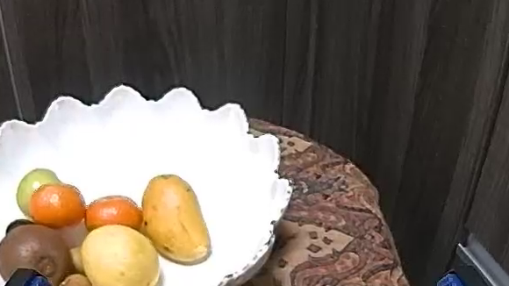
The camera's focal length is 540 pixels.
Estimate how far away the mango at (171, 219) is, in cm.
43.4
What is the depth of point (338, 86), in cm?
74.9
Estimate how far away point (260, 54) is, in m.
0.795
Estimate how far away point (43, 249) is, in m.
0.367
